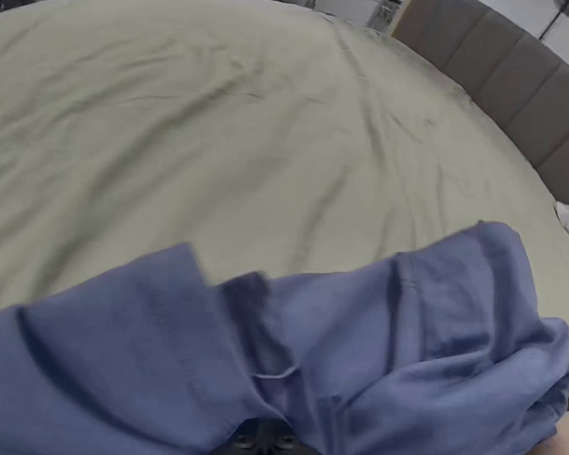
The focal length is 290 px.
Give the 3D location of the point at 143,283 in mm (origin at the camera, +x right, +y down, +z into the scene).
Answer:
(-64, 23, 122)

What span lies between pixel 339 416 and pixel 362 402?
13mm

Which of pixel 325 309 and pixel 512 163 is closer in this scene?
pixel 325 309

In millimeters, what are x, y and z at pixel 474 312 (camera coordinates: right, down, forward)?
(120, 47, 156)

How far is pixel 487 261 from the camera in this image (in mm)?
175

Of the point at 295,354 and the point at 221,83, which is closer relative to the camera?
the point at 295,354

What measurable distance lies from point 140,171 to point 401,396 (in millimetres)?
190

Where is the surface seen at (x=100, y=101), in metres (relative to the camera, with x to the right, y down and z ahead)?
(-0.143, -0.110, 0.199)

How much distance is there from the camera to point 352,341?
0.14 meters

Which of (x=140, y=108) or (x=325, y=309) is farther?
(x=140, y=108)

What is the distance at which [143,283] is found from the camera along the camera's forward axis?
12.2 centimetres

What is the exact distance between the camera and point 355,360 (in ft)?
0.44

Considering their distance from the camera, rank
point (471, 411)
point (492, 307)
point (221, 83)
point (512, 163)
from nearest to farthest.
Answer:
1. point (471, 411)
2. point (492, 307)
3. point (221, 83)
4. point (512, 163)

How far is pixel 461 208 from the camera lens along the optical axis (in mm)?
286

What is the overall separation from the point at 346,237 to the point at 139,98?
0.642 ft

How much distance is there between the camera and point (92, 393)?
0.09m

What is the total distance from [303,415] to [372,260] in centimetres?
10.3

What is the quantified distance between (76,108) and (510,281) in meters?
0.34

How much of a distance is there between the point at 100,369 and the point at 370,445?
0.439 ft

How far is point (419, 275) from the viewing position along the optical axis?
16.5cm

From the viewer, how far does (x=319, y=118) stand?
0.28 meters

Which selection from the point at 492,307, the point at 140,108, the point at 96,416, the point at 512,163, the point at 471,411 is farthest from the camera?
the point at 512,163

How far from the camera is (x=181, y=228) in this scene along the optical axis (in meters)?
0.15
